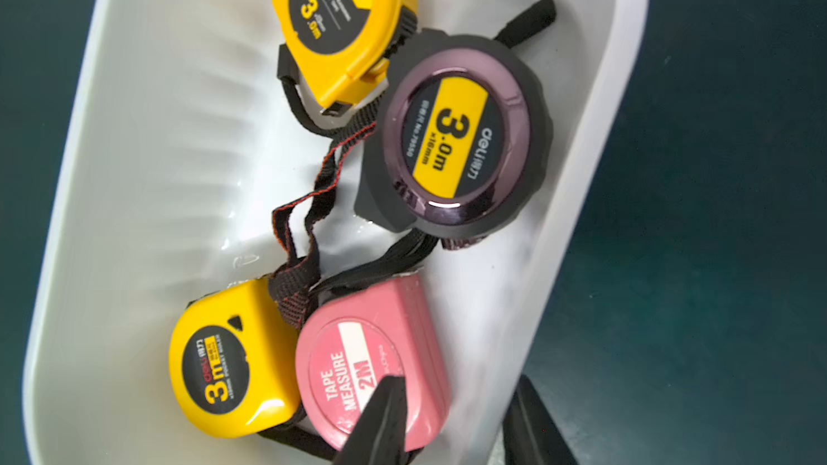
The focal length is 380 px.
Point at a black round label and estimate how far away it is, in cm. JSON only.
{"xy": [215, 367], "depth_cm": 15.8}
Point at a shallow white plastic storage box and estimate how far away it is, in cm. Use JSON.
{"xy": [178, 169], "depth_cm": 16.7}
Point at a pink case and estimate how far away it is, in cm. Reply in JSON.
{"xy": [367, 337], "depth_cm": 14.3}
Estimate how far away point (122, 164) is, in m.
0.150
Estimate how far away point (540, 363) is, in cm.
14.6
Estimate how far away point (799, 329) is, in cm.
12.1
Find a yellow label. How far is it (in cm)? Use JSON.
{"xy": [460, 97], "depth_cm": 11.5}
